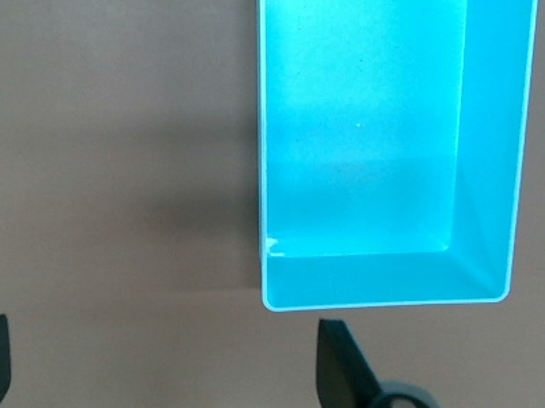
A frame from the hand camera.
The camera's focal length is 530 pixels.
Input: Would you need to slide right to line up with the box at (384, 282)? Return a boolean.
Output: True
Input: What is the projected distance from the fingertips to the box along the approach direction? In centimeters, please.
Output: 35.9
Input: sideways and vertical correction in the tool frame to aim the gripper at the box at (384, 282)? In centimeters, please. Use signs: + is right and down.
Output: [20.1, 12.8]
